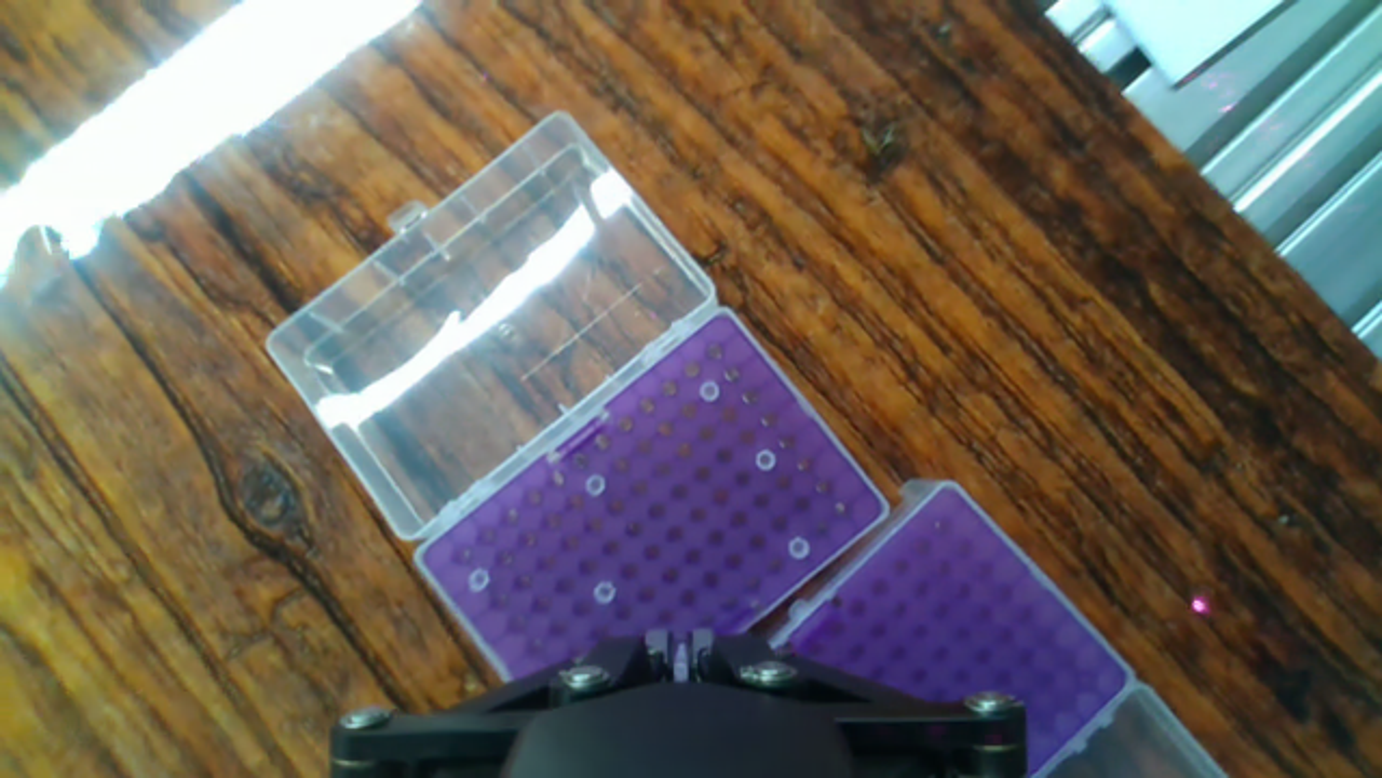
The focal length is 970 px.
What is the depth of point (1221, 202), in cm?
35.1
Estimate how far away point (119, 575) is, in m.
0.339
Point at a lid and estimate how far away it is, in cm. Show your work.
Position in the image: (454, 357)
Edge pixels: (333, 439), (645, 207)
Size in the image = sqrt((645 - 333)^2 + (439 - 207)^2) = 389 px
Real size ≈ 13.4 cm
Depth = focal length * real size / size in the image = 970 * 13.4 / 389 = 33.4 cm
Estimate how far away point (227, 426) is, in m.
0.343
